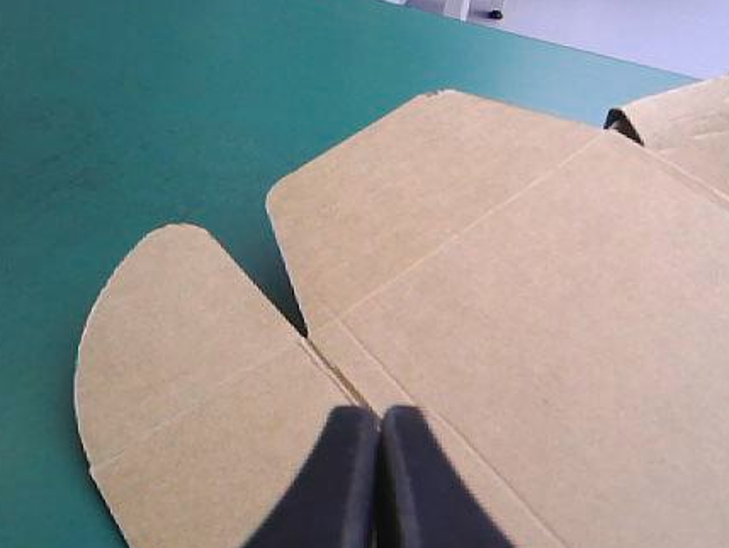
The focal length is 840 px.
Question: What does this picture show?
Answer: It shows a dark two-fingered gripper over creased brown cardboard that is spread out on a green surface.

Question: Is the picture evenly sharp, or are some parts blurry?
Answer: The cardboard's edges and creases are fairly clear, while the dark gripper tips in the foreground look blurry.

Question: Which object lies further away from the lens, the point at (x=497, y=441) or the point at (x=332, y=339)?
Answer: The point at (x=332, y=339) is more distant.

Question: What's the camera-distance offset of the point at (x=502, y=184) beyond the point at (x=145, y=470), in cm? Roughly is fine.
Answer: 8 cm.

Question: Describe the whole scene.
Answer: A piece of plain brown cardboard with creases and rounded flaps, like an unfolded box, lies on a teal-green surface. Two dark gripper fingers reach in from the bottom of the view, close together. Beyond the far edge of the surface, a pale floor is partly visible.

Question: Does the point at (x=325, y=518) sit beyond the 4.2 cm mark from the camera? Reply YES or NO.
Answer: YES

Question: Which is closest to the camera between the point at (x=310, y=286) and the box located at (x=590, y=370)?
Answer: The box located at (x=590, y=370).

